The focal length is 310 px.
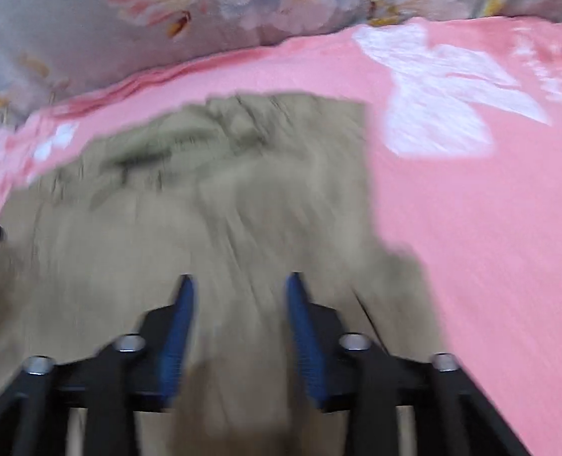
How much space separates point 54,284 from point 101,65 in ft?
1.267

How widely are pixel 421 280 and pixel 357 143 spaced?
0.440 feet

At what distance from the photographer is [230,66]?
16.10 inches

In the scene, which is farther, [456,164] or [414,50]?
[414,50]

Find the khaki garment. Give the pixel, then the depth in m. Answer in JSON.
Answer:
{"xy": [212, 181], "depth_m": 0.265}

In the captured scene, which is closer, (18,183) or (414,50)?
(414,50)

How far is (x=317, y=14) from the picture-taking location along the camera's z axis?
383mm

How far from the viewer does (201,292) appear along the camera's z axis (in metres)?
0.199

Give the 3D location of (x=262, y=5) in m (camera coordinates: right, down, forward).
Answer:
(-0.015, -0.307, 0.352)

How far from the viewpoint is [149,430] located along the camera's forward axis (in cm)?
13.4

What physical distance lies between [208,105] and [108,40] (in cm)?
24.8

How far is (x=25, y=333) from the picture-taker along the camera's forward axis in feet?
0.610

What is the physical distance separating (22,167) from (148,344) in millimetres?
563

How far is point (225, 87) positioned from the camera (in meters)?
0.379

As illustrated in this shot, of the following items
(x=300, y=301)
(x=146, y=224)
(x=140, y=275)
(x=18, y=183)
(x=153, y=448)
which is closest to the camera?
(x=300, y=301)

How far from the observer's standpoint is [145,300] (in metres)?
0.207

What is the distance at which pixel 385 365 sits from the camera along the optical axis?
0.072 meters

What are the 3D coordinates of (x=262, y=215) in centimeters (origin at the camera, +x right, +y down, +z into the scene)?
(-1.3, -0.9, 22.5)

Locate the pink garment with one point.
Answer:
[513, 221]
